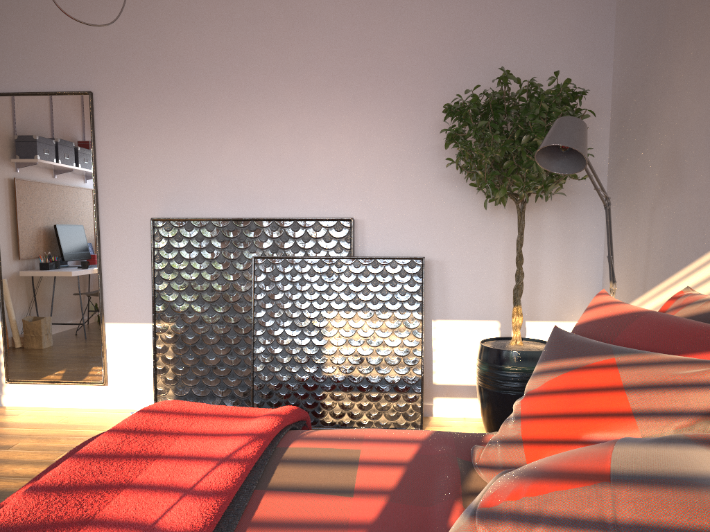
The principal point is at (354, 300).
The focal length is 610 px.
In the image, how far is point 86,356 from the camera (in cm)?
399

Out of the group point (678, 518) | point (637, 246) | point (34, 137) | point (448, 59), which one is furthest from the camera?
point (34, 137)

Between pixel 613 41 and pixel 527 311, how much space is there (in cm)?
163

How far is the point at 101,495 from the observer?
140 cm

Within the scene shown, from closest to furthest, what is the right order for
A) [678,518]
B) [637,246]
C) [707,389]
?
[678,518]
[707,389]
[637,246]

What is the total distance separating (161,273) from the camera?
149 inches

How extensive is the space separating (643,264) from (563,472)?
7.63 ft

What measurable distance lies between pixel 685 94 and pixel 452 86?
136 cm

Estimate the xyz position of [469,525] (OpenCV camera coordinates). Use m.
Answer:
(0.19, 0.38, 1.04)

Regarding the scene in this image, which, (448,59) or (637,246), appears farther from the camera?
(448,59)

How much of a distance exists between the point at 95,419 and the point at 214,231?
1.38 meters

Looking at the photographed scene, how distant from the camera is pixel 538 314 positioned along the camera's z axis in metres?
3.74

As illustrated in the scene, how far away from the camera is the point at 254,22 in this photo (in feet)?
12.0

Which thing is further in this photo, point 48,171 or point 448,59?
point 48,171

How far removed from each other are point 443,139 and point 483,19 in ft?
2.35

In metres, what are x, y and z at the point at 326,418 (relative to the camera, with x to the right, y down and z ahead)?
(-0.17, 0.71, 3.64)

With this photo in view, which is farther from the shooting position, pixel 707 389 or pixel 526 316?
pixel 526 316

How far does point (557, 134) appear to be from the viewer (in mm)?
2270

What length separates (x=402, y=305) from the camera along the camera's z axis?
11.8 feet

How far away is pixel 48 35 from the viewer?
377 cm

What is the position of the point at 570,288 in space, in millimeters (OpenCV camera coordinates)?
(1301, -68, 3710)

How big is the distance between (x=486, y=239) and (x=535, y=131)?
85cm

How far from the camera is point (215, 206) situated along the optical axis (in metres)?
3.82
